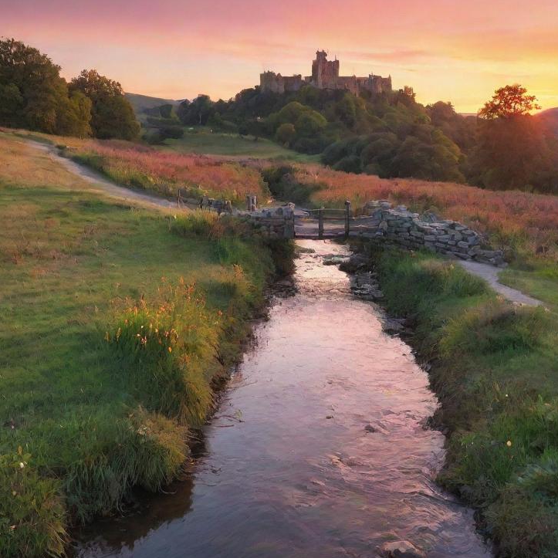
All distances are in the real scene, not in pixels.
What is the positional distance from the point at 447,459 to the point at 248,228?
16.6 metres

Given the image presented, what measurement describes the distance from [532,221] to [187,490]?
24358mm

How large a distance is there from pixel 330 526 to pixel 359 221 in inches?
794

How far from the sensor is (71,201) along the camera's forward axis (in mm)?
28158

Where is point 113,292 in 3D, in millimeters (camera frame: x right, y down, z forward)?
(-4511, 402, 16008)

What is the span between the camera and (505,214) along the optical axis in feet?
98.1

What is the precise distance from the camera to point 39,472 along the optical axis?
859 centimetres

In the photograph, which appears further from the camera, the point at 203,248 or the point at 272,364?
the point at 203,248

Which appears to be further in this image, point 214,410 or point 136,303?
point 136,303

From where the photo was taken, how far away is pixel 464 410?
1125 cm

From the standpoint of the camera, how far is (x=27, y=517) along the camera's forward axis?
25.5 ft

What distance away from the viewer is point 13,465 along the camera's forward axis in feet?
26.6

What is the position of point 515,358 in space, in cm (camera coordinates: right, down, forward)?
(527, 177, 1228)

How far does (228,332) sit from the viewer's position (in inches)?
643

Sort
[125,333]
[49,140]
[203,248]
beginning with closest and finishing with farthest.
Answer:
[125,333] < [203,248] < [49,140]

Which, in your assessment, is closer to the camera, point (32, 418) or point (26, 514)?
point (26, 514)

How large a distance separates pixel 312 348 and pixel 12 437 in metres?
8.63

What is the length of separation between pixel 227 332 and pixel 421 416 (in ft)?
21.2

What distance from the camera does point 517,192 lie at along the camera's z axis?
148ft

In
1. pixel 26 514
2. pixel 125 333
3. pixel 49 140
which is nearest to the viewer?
pixel 26 514

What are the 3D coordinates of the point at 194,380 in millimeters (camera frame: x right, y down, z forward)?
(-1718, 2108, 11783)

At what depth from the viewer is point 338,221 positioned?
1141 inches

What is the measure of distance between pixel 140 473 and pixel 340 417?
13.9ft
